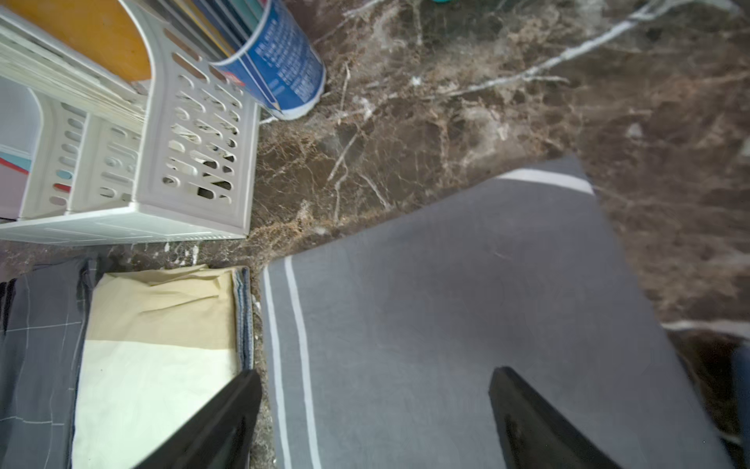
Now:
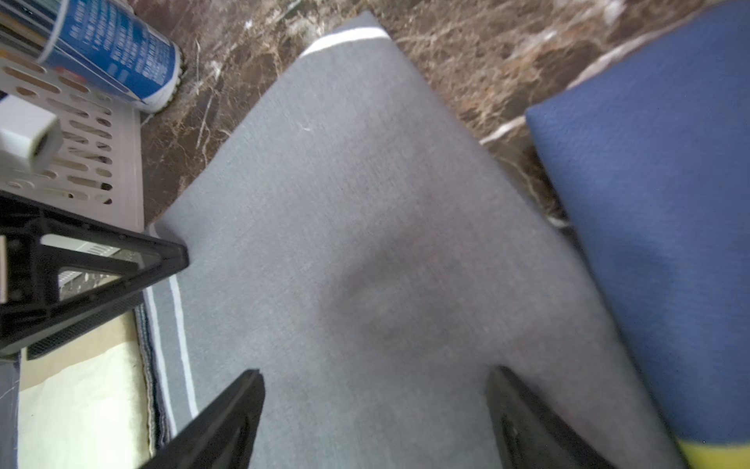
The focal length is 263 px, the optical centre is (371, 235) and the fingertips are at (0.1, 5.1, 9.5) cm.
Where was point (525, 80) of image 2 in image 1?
[720, 291]
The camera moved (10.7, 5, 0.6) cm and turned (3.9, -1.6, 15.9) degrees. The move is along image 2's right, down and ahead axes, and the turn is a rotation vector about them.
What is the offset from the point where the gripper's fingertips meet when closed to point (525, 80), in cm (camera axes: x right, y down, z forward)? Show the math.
Match in image 1: (720, 291)
Lens distortion: small
With the camera's turn undone = (720, 291) rotated by (-3.9, 1.6, -15.9) degrees = (747, 208)
Parallax in x = 747 − 525 = 222 px
Pixels from centre = 747 − 371 = 376 px
Depth = (focal length × move right − pixels from centre × move ahead) / parallax = (263 × 10.7 − 376 × 0.6) / 222 = (2814.1 − 225.6) / 222 = 2588.5 / 222 = 11.7 cm
Right of the camera ≈ 6.9 cm
Down from the camera ≈ -6.5 cm
Offset = (right, down, depth) − fingertips = (6.9, -6.5, 11.7) − (0.1, 5.1, 9.5) = (6.8, -11.6, 2.2) cm
Between the fingers? no
